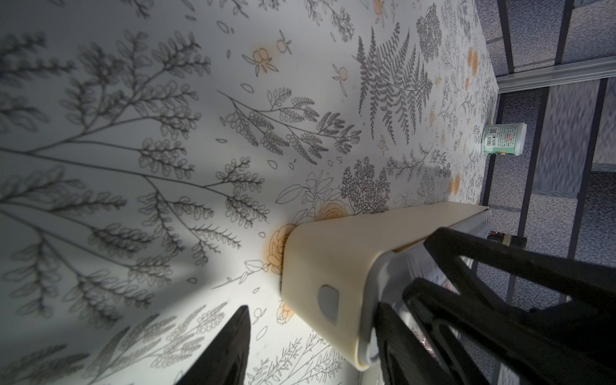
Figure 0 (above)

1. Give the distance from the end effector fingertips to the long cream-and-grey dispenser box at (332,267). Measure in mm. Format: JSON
{"estimate_mm": 21}
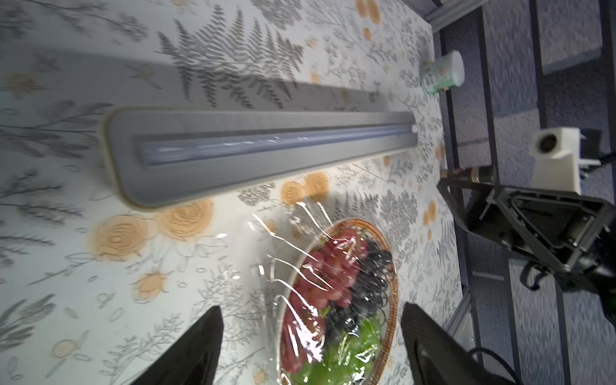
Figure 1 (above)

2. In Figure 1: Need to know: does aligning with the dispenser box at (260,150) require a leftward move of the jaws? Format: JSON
{"estimate": true}
